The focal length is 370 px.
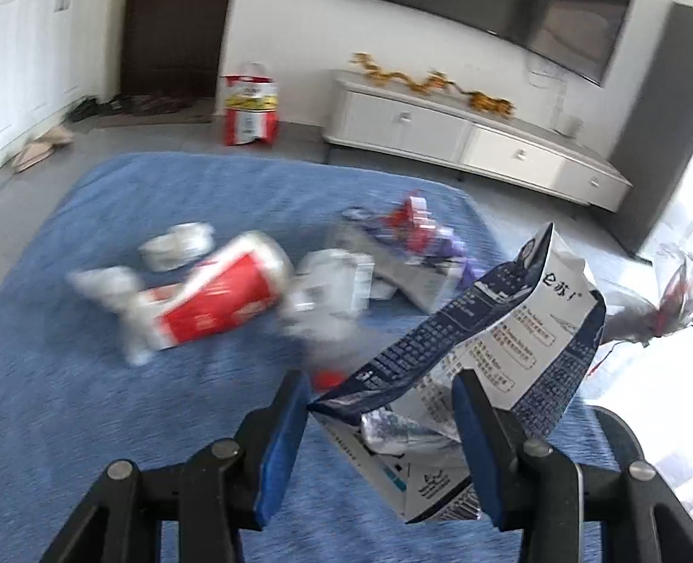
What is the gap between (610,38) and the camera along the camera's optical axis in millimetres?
1315

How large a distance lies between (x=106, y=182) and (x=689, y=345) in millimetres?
2193

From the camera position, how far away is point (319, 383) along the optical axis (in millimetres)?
253

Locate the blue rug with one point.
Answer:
[56,387]

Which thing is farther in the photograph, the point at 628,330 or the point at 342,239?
the point at 342,239

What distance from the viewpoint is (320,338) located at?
280 millimetres

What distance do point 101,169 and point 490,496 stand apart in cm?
58.7

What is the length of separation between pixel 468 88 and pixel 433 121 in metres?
0.389

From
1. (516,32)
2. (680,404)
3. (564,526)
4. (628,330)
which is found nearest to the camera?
(564,526)

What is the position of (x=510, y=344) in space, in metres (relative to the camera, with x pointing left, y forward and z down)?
(-0.058, 0.121, 0.023)

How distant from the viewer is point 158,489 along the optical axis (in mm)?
65

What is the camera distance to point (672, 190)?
138.9 centimetres

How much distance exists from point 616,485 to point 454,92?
1.913m

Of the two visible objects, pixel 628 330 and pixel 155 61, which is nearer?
pixel 628 330

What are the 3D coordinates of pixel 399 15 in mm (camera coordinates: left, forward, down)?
(-217, 1400, -1257)

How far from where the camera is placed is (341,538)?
7.37 inches

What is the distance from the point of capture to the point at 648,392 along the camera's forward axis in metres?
0.932

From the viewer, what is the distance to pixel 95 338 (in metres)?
0.255
